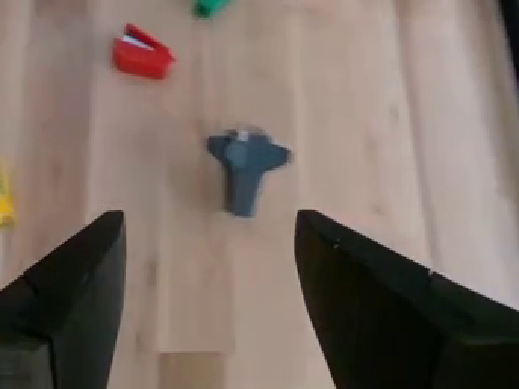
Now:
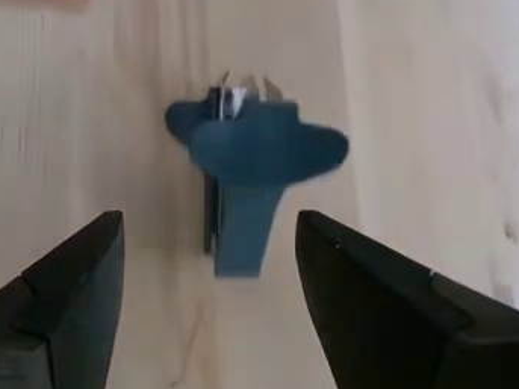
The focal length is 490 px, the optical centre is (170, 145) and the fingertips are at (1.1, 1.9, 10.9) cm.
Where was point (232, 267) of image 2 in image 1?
[240, 211]
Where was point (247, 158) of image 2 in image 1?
[250, 156]
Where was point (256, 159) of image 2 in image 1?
[250, 161]
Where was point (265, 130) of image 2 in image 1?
[254, 148]
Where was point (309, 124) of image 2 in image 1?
[275, 145]
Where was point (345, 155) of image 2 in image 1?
[292, 159]
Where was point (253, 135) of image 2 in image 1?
[253, 147]
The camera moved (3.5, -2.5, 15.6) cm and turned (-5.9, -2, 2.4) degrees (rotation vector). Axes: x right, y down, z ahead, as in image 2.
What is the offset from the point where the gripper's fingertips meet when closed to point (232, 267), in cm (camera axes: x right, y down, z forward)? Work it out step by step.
In image 1: (240, 211)
Lens distortion: small
Without the rotation = (240, 211) rotated by (5.9, 2, -2.4) degrees = (259, 157)
Parallax in y = 157 - 267 = -110 px
Pixels from centre = 157 - 145 = 12 px
Depth = (focal length × move down - pixels from centre × move ahead) / parallax = (490 × (-2.5) - 12 × 15.6) / (-110) = (-1225 - 187.2) / (-110) = -1412.2 / (-110) = 12.8 cm
Right of the camera = (x - centre x) × depth / focal length = (232 - 170) × 12.8 / 490 = 1.6 cm
Down from the camera = (y - centre y) × depth / focal length = (267 - 145) × 12.8 / 490 = 3.2 cm
From the fingertips = (right, down, depth) - fingertips = (1.6, 3.2, 12.8) - (1.1, 1.9, 10.9) = (0.5, 1.3, 1.9) cm
Would closing now pinch that exact spot? no
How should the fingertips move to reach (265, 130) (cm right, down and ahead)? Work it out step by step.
In image 1: (254, 148)
Lens distortion: small
Without the rotation = (254, 148) rotated by (5.9, 2, -2.4) degrees = (271, 93)
Parallax in y = 93 - 130 = -37 px
Pixels from centre = 93 - 145 = -52 px
Depth = (focal length × move down - pixels from centre × move ahead) / parallax = (490 × (-2.5) - (-52) × 15.6) / (-37) = (-1225 - (-811.2)) / (-37) = -413.8 / (-37) = 11.2 cm
Right of the camera = (x - centre x) × depth / focal length = (265 - 170) × 11.2 / 490 = 2.2 cm
Down from the camera = (y - centre y) × depth / focal length = (130 - 145) × 11.2 / 490 = -0.3 cm
From the fingertips = (right, down, depth) - fingertips = (2.2, -0.3, 11.2) - (1.1, 1.9, 10.9) = (1.1, -2.2, 0.3) cm
Would closing now pinch that exact spot? no
